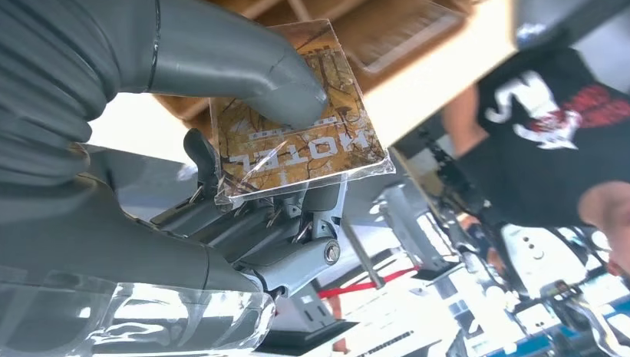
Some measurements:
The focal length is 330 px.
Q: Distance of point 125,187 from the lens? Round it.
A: From the lens, point 125,187 is about 1.5 metres away.
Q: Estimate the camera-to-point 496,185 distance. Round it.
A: The camera is separated from point 496,185 by 0.9 metres.
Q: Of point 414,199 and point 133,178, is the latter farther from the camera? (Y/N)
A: N
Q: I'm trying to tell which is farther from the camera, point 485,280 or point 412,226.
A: Between point 485,280 and point 412,226, the one lying at greater depth is point 412,226.
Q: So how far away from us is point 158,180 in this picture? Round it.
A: From the lens, point 158,180 is about 1.6 metres away.
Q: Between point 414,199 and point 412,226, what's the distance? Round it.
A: The distance separating point 414,199 and point 412,226 is roughly 0.3 metres.
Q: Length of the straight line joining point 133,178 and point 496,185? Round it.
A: The Euclidean distance from point 133,178 to point 496,185 measures 1.5 metres.
